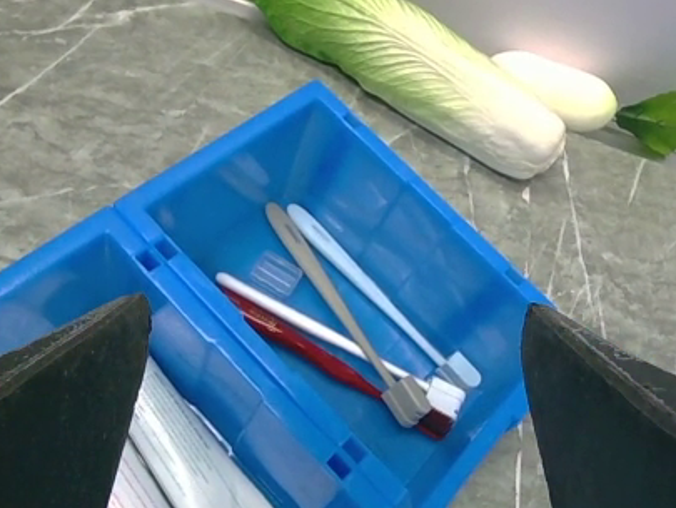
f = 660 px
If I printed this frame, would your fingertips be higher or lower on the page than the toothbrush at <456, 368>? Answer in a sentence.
In the frame, the fingertips appear higher than the toothbrush at <456, 368>.
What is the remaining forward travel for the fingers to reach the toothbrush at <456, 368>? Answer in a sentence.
Along where the gripper points, the separation between its tips and the toothbrush at <456, 368> is 13.2 cm.
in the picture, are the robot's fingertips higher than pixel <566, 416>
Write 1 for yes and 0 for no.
1.
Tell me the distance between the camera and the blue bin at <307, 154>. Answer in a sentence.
The blue bin at <307, 154> sits 43.9 cm from the camera.
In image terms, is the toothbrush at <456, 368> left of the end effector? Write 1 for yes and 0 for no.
0
